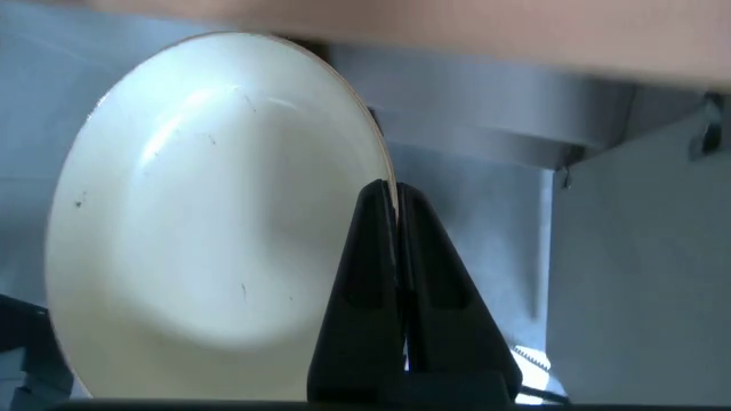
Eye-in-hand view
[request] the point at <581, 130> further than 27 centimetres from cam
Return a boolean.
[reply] true
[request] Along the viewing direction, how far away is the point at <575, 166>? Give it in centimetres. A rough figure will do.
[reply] 58 centimetres
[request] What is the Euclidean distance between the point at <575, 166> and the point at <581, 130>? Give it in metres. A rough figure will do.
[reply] 0.16 metres
